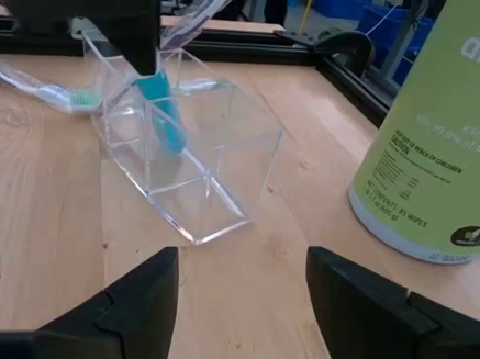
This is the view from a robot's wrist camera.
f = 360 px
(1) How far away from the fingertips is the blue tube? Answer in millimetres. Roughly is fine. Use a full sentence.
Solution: The straight-line distance between the gripper tips and the blue tube is 183 mm.
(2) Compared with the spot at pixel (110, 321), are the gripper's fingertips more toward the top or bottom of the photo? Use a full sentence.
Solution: The gripper's fingertips are closer to the top edge than the spot at pixel (110, 321).
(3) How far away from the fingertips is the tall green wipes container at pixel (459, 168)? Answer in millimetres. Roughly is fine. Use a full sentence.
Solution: The straight-line distance between the gripper tips and the tall green wipes container is 169 mm.
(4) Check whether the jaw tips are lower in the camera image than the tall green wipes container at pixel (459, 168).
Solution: Yes.
